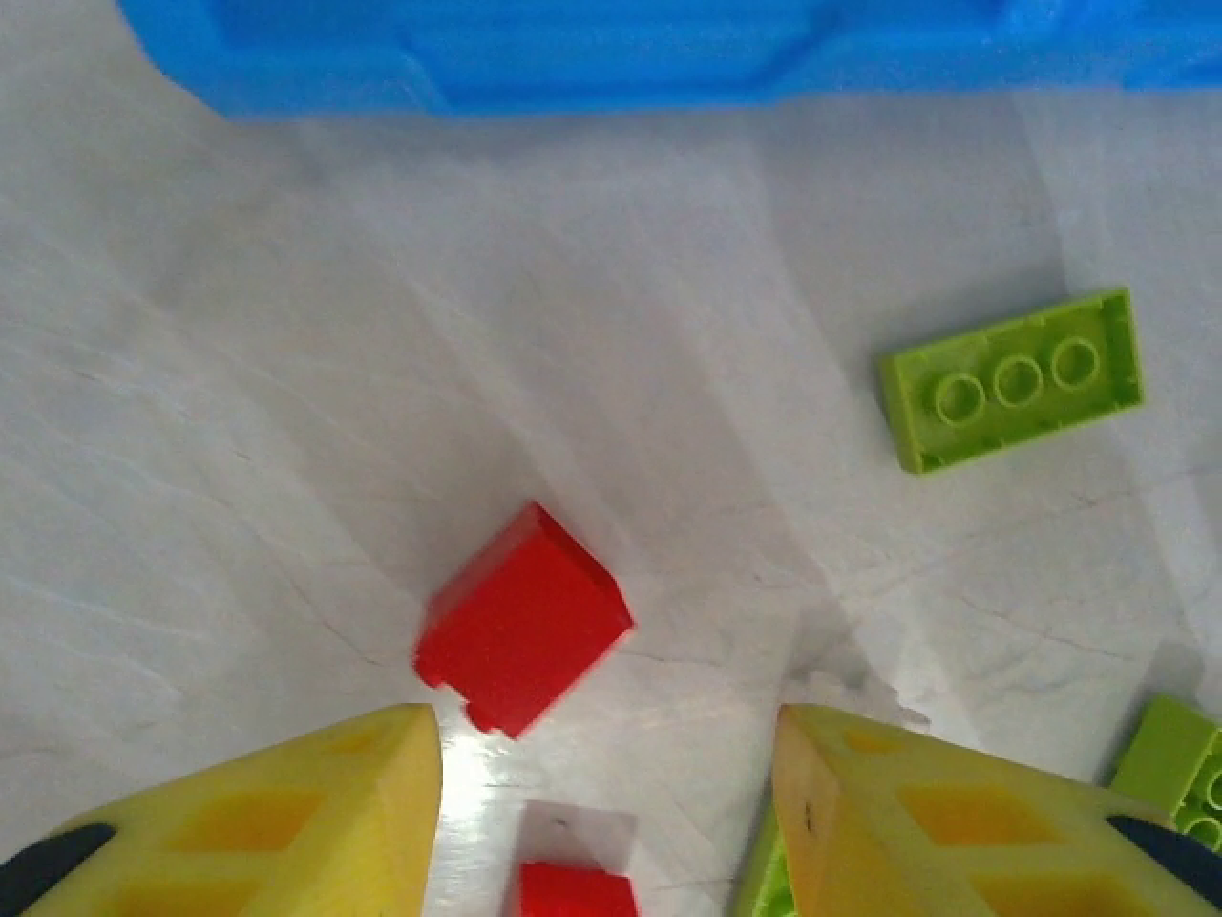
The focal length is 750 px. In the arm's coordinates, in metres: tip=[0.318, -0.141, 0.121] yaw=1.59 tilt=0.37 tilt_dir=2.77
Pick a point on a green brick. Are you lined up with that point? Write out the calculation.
Green brick: pixel (770, 874)
Going straight down, the gripper lands at: (556, 586)
Offset right in the picture ≈ 0.058 m
Offset up in the picture ≈ -0.090 m
Picture right, in the arm's axes = (cos(yaw), sin(yaw)) = (cos(1.59), sin(1.59)) = (-0.019, 1.000)
Picture up, in the arm's axes = (-sin(yaw), cos(yaw)) = (-1.000, -0.019)
Move = offset right * picture right + offset up * picture up = 0.058 * (-0.019, 1.000) + (-0.090) * (-1.000, -0.019) = (0.089, 0.060) m
Target = tip + move = (0.318, -0.141) + (0.089, 0.060) = (0.407, -0.081) m
Distance to move = sqrt(0.089^2 + 0.060^2) = 0.107 m
Lined up (within 0.02 m)? 0.107 >= 0.02, so no
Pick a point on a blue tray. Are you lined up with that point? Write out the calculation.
Blue tray: pixel (260, 58)
Going straight down, the gripper lands at: (556, 586)
Offset right in the picture ≈ -0.048 m
Offset up in the picture ≈ 0.095 m
Picture right, in the arm's axes = (cos(yaw), sin(yaw)) = (cos(1.59), sin(1.59)) = (-0.019, 1.000)
Picture up, in the arm's axes = (-sin(yaw), cos(yaw)) = (-1.000, -0.019)
Move = offset right * picture right + offset up * picture up = -0.048 * (-0.019, 1.000) + 0.095 * (-1.000, -0.019) = (-0.094, -0.050) m
Target = tip + move = (0.318, -0.141) + (-0.094, -0.050) = (0.224, -0.191) m
Distance to move = sqrt((-0.094)^2 + (-0.050)^2) = 0.106 m
Lined up (within 0.02 m)? 0.106 >= 0.02, so no
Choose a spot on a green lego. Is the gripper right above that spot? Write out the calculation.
Green lego: pixel (978, 392)
Going straight down, the gripper lands at: (556, 586)
Offset right in the picture ≈ 0.108 m
Offset up in the picture ≈ 0.040 m
Picture right, in the arm's axes = (cos(yaw), sin(yaw)) = (cos(1.59), sin(1.59)) = (-0.019, 1.000)
Picture up, in the arm's axes = (-sin(yaw), cos(yaw)) = (-1.000, -0.019)
Move = offset right * picture right + offset up * picture up = 0.108 * (-0.019, 1.000) + 0.040 * (-1.000, -0.019) = (-0.042, 0.107) m
Target = tip + move = (0.318, -0.141) + (-0.042, 0.107) = (0.276, -0.034) m
Distance to move = sqrt((-0.042)^2 + 0.107^2) = 0.115 m
Lined up (within 0.02 m)? 0.115 >= 0.02, so no
